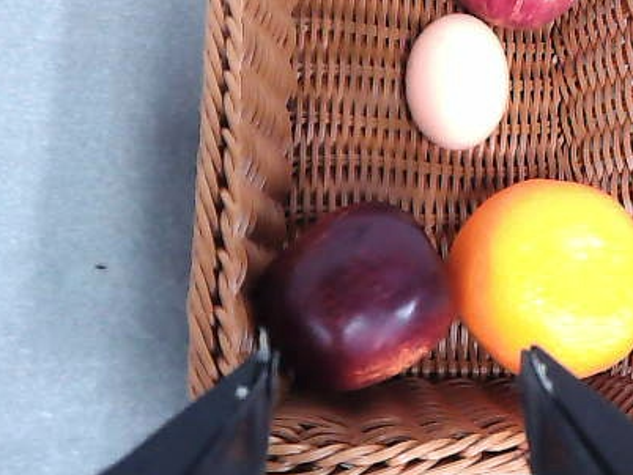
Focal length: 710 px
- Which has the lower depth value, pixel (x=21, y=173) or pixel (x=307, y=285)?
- pixel (x=307, y=285)
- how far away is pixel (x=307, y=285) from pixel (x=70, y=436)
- 11.0 cm
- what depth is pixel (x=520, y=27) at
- 31.1 cm
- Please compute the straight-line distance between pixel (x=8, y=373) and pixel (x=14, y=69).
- 12.2 cm
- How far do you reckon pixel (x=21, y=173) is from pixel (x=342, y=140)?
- 12.7 cm
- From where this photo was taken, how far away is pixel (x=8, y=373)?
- 28.0 cm
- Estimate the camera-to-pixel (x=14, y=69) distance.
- 30.8 cm
